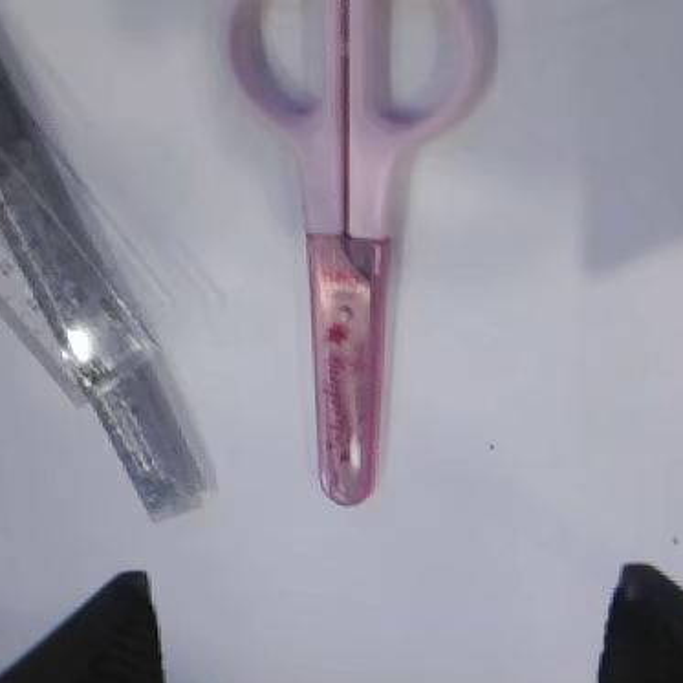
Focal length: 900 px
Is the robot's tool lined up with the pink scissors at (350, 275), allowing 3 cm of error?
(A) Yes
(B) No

A

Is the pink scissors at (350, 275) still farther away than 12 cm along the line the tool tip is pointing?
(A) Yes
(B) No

B

